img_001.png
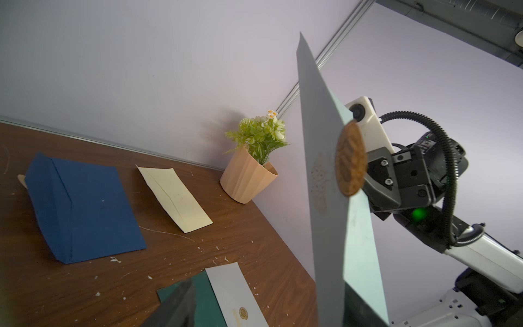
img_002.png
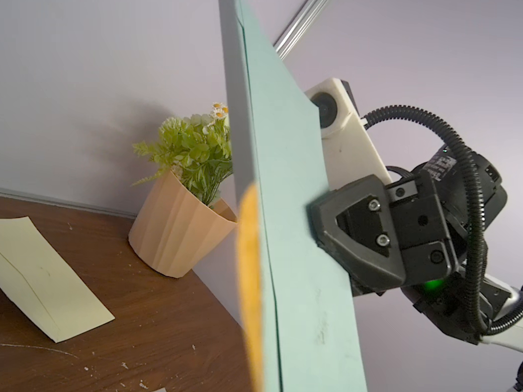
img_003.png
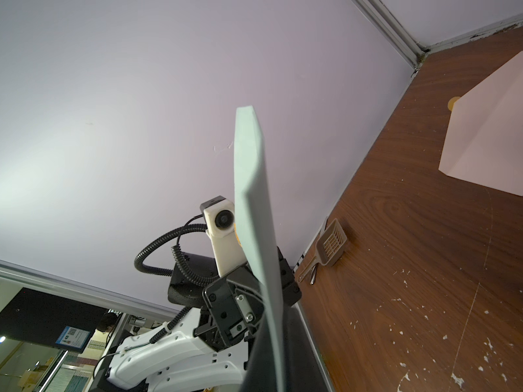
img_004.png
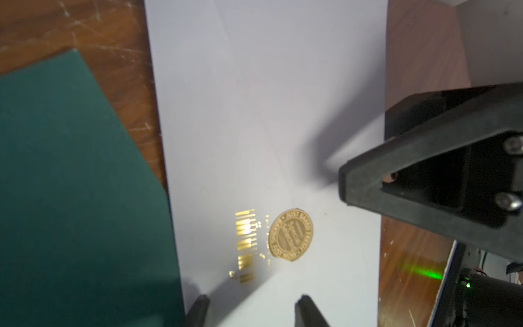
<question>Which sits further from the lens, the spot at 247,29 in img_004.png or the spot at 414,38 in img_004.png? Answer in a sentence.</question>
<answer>Of the spot at 414,38 in img_004.png and the spot at 247,29 in img_004.png, the one with the larger depth is the spot at 414,38 in img_004.png.</answer>
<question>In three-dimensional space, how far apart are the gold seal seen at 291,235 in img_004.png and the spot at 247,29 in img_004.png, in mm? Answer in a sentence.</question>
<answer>In the real scene, the gold seal seen at 291,235 in img_004.png and the spot at 247,29 in img_004.png are separated by 92 millimetres, point to point.</answer>
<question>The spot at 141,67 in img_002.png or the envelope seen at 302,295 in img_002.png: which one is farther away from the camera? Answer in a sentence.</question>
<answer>Comparing the envelope seen at 302,295 in img_002.png and the spot at 141,67 in img_002.png, the more distant object is the spot at 141,67 in img_002.png.</answer>
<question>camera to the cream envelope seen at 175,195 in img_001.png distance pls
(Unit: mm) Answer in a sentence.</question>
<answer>The depth of the cream envelope seen at 175,195 in img_001.png is 496 millimetres.</answer>
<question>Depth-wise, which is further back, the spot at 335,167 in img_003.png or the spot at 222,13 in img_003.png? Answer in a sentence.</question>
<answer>Of the spot at 335,167 in img_003.png and the spot at 222,13 in img_003.png, the one sitting further away is the spot at 335,167 in img_003.png.</answer>
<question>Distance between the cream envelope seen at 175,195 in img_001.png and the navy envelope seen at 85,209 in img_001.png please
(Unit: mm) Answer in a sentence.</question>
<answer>The navy envelope seen at 85,209 in img_001.png lies at a distance from the cream envelope seen at 175,195 in img_001.png of about 194 millimetres.</answer>
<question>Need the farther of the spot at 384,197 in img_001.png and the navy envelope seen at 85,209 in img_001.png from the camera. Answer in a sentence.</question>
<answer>From the camera's viewpoint, the farther of the spot at 384,197 in img_001.png and the navy envelope seen at 85,209 in img_001.png is the navy envelope seen at 85,209 in img_001.png.</answer>
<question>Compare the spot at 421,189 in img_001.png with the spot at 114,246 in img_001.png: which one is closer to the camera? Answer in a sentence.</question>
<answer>Of the spot at 114,246 in img_001.png and the spot at 421,189 in img_001.png, the one nearer the lens is the spot at 421,189 in img_001.png.</answer>
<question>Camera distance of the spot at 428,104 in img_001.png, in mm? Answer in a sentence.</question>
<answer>The camera sees the spot at 428,104 in img_001.png at a depth of 600 millimetres.</answer>
